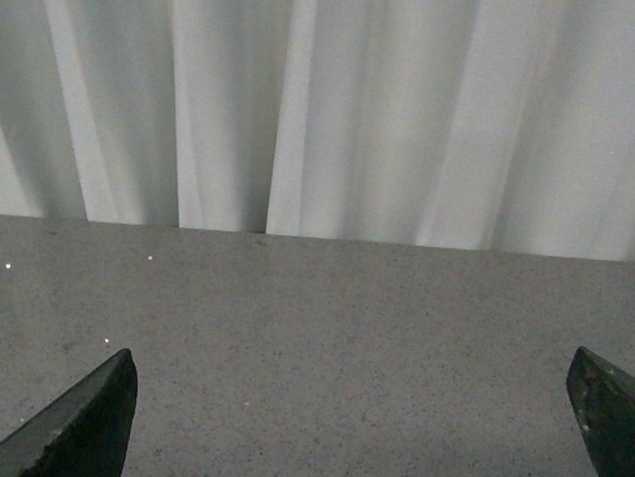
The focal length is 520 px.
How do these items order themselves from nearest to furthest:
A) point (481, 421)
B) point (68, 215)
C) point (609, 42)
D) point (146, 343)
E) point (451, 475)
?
point (451, 475) → point (481, 421) → point (146, 343) → point (609, 42) → point (68, 215)

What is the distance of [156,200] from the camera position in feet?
2.393

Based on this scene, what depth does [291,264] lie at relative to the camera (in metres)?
0.648

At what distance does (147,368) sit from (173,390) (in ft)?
0.135

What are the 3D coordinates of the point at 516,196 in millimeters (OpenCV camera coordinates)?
(253, -52, 670)

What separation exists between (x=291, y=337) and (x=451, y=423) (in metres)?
0.174

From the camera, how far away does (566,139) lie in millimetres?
609

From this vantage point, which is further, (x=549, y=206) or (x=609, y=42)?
(x=549, y=206)

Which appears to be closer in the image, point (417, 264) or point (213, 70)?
point (213, 70)

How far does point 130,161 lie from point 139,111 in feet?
0.222

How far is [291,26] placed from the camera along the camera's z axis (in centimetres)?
55.4

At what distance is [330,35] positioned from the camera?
561mm

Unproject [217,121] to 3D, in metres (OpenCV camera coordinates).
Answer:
(-0.120, -0.140, 0.623)

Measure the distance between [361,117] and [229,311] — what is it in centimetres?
27.8

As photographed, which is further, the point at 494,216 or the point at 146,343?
the point at 494,216

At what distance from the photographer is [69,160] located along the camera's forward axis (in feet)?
2.293

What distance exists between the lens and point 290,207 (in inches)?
26.83

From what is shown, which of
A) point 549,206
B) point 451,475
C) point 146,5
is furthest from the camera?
point 549,206

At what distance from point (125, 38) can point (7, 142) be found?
216 mm

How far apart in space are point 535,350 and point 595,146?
252 millimetres

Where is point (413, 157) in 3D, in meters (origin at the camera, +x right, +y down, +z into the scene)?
(0.119, -0.100, 0.654)

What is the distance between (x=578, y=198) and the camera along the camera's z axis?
2.113 feet

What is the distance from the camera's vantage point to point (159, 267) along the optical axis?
2.065 ft
